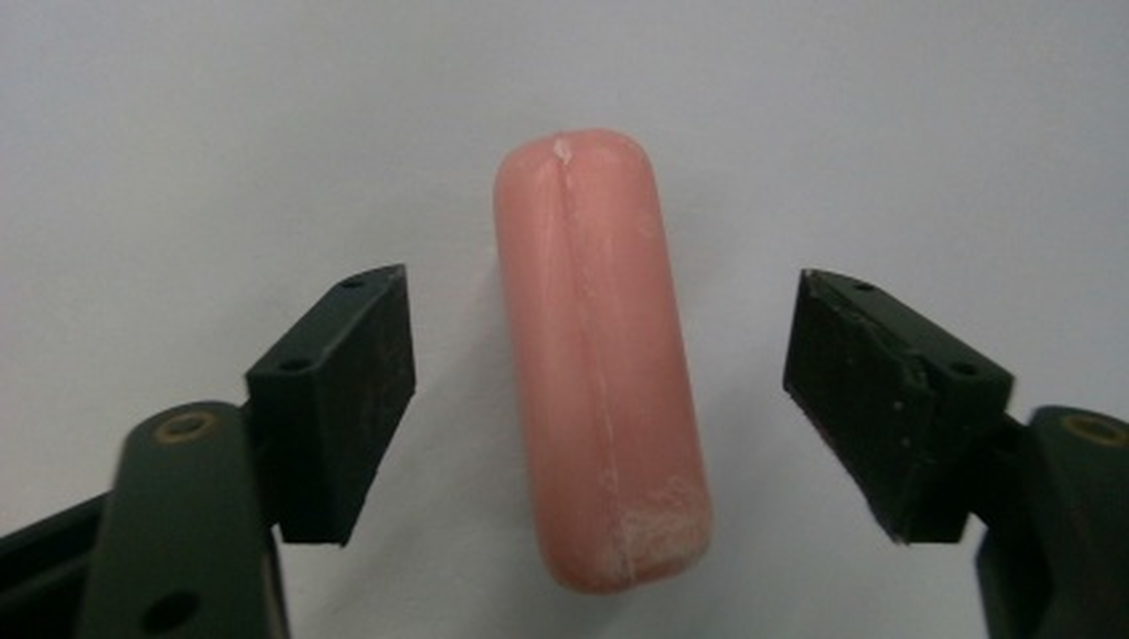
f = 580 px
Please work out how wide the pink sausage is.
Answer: About 2.9 centimeters.
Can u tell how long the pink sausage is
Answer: About 7.6 centimeters.
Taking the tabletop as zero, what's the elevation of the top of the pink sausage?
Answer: About 5.5 centimeters.
